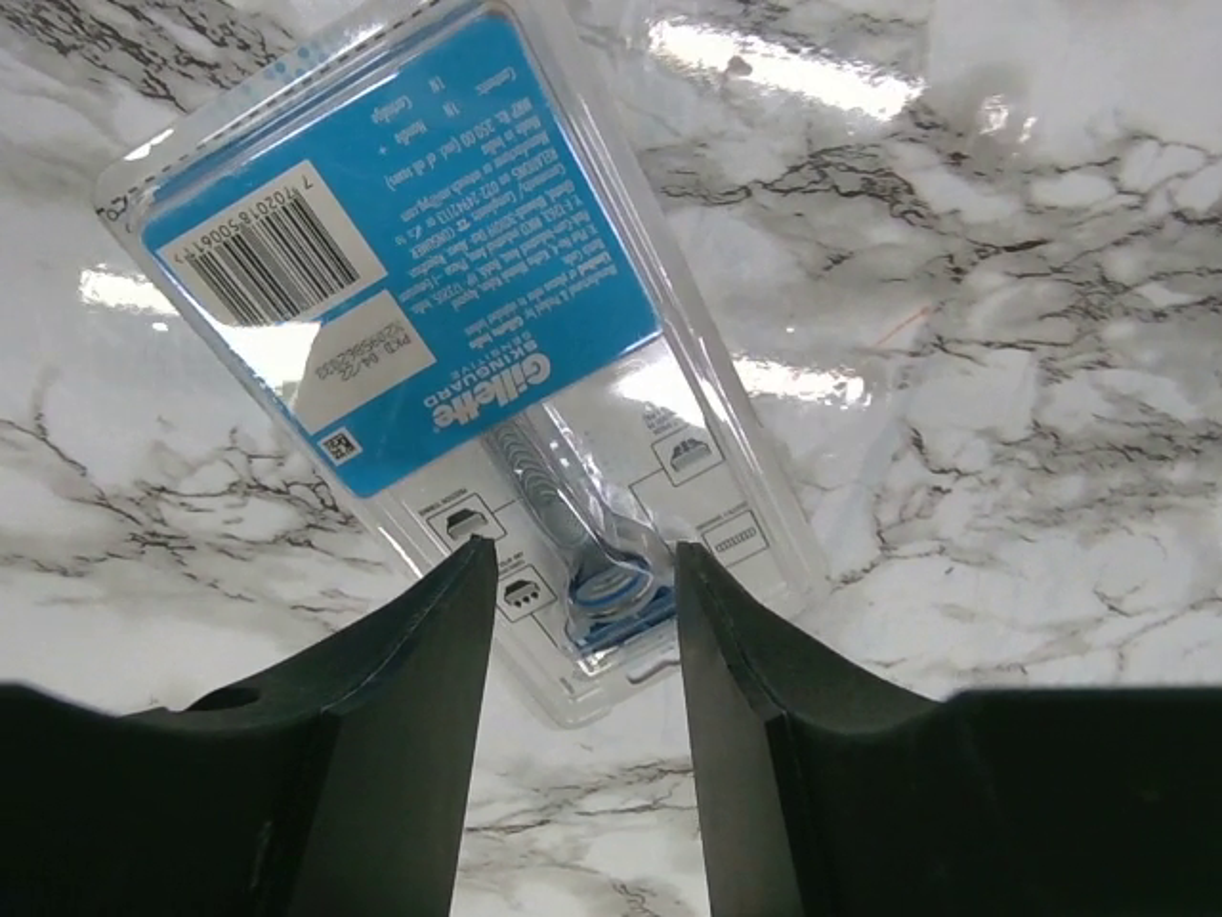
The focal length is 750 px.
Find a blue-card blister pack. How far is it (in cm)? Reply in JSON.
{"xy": [405, 228], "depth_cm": 14.5}
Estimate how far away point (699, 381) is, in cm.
19.6
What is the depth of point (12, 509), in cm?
18.0
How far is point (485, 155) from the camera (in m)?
0.141
